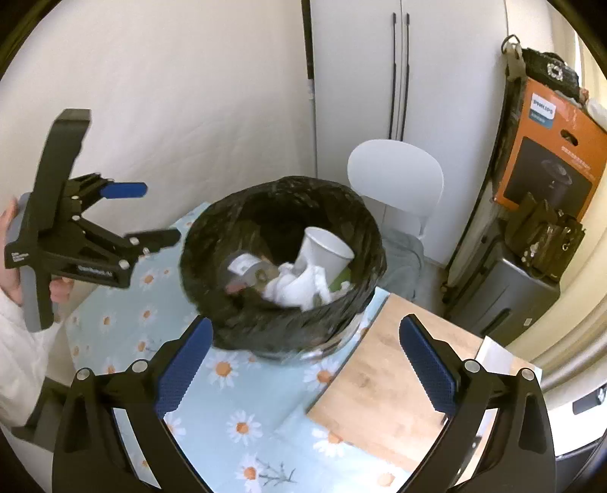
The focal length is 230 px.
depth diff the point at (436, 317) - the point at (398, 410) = 9.4 centimeters
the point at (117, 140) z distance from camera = 39.6 centimeters
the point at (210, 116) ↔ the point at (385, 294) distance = 68.7 centimeters
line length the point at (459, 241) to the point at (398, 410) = 120.7 centimeters
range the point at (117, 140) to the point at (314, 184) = 52.2 centimeters
